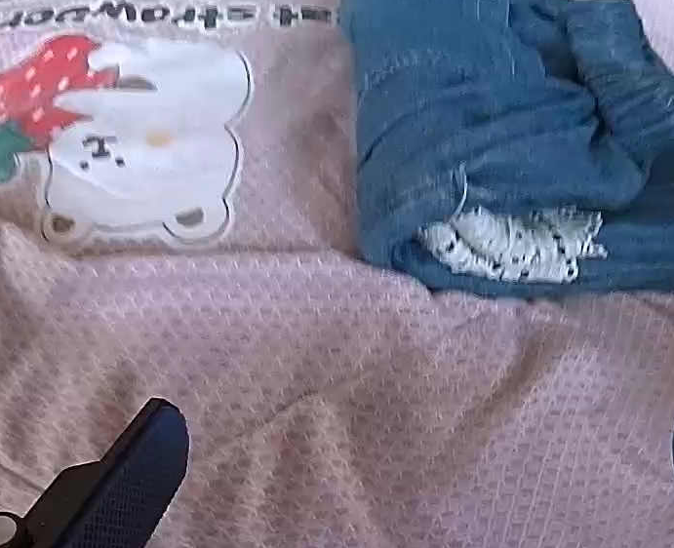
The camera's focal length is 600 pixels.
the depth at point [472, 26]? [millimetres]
211 mm, roughly.

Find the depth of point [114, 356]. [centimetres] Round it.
Approximately 17 cm.

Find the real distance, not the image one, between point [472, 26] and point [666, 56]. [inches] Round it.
Best guess: 9 in.

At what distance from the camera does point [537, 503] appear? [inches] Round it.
Looks like 6 in.

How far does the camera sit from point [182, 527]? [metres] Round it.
Around 0.14 m.

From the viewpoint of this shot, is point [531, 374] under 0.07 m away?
No.

